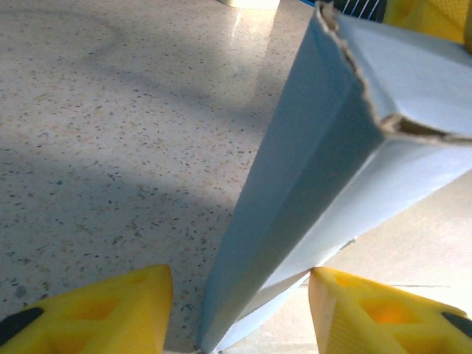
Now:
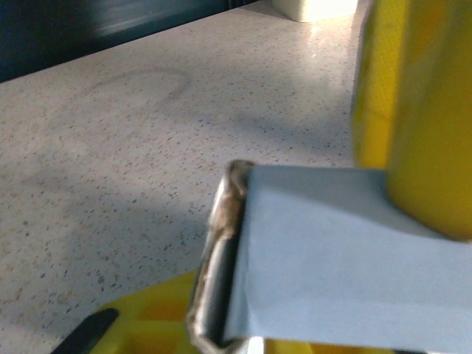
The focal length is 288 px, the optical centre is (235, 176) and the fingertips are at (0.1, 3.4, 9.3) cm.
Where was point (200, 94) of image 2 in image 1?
[131, 60]
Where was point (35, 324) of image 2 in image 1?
out of view
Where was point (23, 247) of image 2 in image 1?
out of view
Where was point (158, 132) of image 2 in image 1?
[82, 96]
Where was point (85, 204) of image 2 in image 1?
out of view
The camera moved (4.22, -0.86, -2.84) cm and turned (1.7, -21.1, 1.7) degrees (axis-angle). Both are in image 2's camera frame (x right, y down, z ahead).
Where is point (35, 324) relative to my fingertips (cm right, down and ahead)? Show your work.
In image 1: out of view, so can't triangulate
Estimated depth ≈ 16.1 cm
Right of the camera ≈ -11.3 cm
Down from the camera ≈ 8.4 cm
From the fingertips = (right, down, depth) - fingertips = (-11.3, 8.4, 16.1) - (0.1, 3.4, 9.3) = (-11.4, 5.0, 6.8) cm
Is that point where the fingertips would close? no
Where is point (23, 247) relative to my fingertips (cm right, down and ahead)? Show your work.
In image 1: out of view, so can't triangulate
Estimated depth ≈ 19.6 cm
Right of the camera ≈ -14.6 cm
Down from the camera ≈ 4.9 cm
From the fingertips = (right, down, depth) - fingertips = (-14.6, 4.9, 19.6) - (0.1, 3.4, 9.3) = (-14.7, 1.5, 10.3) cm
Is that point where the fingertips would close? no
